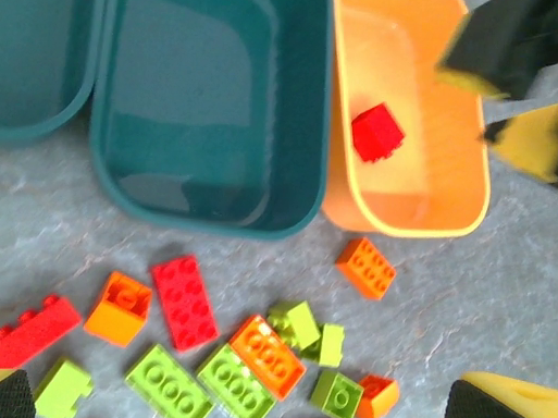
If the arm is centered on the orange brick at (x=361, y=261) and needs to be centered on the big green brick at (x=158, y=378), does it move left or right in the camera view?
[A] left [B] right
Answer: A
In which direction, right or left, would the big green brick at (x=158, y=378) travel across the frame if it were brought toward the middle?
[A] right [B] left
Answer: A
